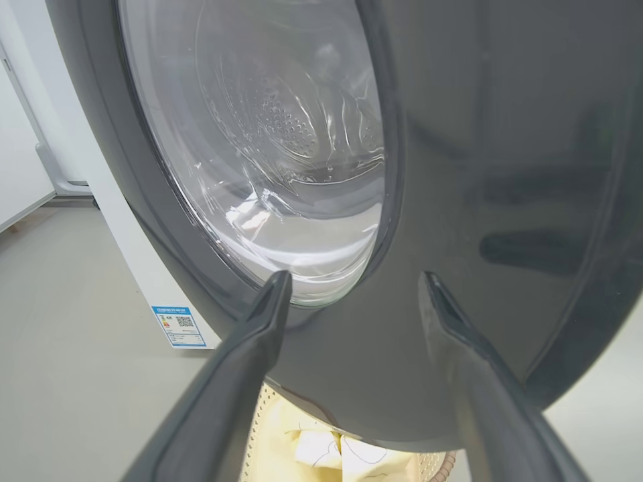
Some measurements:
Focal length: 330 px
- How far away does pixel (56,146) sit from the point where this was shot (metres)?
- About 1.144 metres.
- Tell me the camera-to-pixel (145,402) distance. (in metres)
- About 0.589 metres.
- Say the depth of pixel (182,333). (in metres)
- About 0.609 metres.
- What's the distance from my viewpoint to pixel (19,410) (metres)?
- About 0.597 metres.
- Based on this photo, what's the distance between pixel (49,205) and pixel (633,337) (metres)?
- About 1.758 metres.
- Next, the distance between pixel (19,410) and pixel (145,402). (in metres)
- About 0.225 metres.
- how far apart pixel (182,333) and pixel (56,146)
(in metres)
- About 0.955 metres.
